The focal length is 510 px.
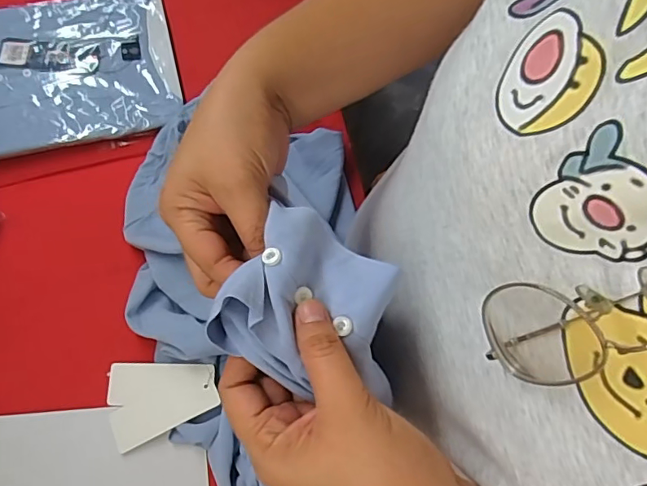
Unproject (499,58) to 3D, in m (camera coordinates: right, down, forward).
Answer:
(0.074, -0.079, 0.246)

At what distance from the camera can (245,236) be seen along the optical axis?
28.6 centimetres

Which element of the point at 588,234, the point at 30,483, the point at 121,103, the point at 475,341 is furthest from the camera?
the point at 121,103

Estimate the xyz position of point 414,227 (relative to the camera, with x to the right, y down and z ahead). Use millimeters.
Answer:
(50, -8, 311)

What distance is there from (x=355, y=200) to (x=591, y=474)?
42.0 cm

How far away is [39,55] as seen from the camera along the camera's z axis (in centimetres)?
60.3

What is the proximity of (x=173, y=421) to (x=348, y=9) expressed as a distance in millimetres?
401

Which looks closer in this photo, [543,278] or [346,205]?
[543,278]

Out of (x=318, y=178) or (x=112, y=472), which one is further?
(x=318, y=178)

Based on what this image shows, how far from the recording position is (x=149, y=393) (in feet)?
1.665

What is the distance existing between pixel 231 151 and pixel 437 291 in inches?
5.44

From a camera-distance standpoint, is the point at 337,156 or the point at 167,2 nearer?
the point at 337,156

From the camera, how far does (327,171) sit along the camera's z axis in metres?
0.595

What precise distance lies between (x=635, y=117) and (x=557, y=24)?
53mm

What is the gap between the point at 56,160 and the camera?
0.589 m

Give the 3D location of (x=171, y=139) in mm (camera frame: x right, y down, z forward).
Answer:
(-178, -119, 578)

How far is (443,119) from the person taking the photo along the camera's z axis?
0.270 meters

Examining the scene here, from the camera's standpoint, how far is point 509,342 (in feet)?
0.804

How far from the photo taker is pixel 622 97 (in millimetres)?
202

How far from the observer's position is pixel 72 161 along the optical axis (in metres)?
0.590

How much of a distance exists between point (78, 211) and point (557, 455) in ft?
1.797

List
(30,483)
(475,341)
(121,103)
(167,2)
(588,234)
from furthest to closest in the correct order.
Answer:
1. (167,2)
2. (121,103)
3. (30,483)
4. (475,341)
5. (588,234)

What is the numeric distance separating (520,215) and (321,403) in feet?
0.395
